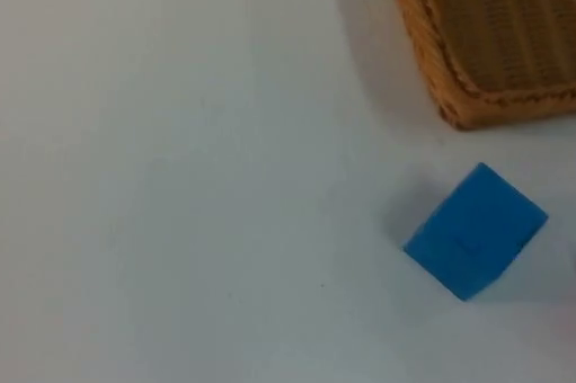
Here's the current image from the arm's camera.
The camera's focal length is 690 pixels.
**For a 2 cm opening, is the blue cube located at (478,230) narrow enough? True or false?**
false

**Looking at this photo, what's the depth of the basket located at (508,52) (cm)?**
roughly 46.3 cm

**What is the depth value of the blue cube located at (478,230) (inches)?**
roughly 14.4 in

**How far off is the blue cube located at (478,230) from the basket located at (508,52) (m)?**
roughly 0.164 m

